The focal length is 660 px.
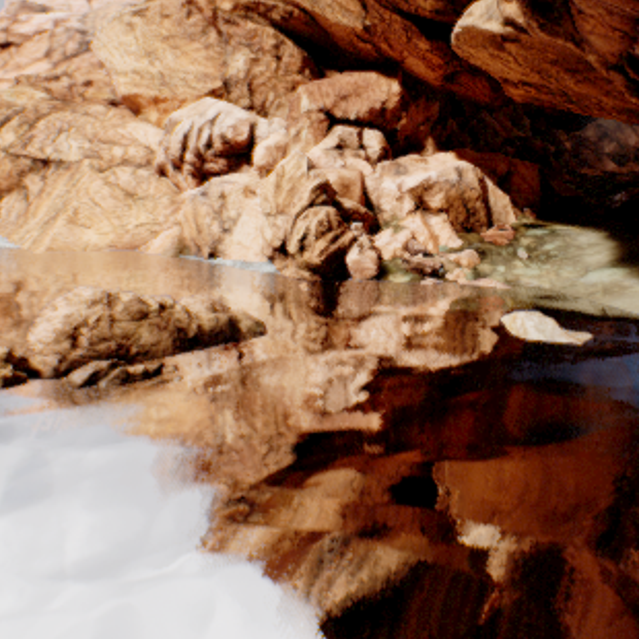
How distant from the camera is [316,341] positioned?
2880cm

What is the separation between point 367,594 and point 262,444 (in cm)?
685

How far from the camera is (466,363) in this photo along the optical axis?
2508 centimetres

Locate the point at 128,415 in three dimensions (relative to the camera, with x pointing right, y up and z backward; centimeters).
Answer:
(-519, -248, -2078)

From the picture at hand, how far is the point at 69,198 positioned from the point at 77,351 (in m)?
41.7

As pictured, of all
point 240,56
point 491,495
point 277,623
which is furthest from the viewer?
point 240,56

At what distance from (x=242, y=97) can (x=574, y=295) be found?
40.2 m

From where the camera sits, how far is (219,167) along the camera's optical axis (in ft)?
202

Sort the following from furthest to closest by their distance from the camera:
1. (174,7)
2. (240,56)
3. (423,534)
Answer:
(174,7)
(240,56)
(423,534)

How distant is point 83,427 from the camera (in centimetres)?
1993

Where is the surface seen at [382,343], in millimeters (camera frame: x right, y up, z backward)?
(2798, -853, -28425)

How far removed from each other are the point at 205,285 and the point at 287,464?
26.7m

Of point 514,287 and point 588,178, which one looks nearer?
point 514,287

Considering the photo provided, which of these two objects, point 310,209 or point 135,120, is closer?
point 310,209

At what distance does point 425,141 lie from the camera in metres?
59.2

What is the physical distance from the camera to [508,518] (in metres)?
14.1

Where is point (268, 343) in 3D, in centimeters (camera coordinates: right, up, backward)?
(-187, -76, -2851)

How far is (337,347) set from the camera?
27.8m

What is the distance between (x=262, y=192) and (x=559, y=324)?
24.3 meters

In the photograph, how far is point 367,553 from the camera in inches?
523

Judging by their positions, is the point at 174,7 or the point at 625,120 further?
the point at 174,7

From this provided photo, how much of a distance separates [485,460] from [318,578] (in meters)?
5.96

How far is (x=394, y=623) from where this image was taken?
11.4 meters
